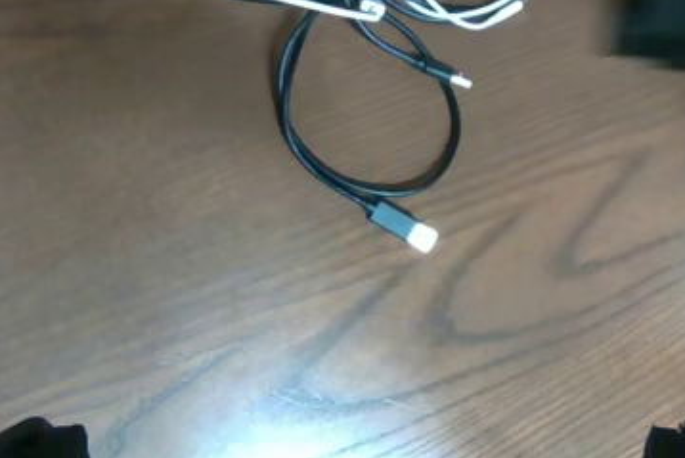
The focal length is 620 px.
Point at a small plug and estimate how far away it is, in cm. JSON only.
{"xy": [397, 223], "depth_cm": 36.9}
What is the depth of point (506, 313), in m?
0.391
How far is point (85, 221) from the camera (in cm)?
32.3
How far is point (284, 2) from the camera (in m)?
0.358
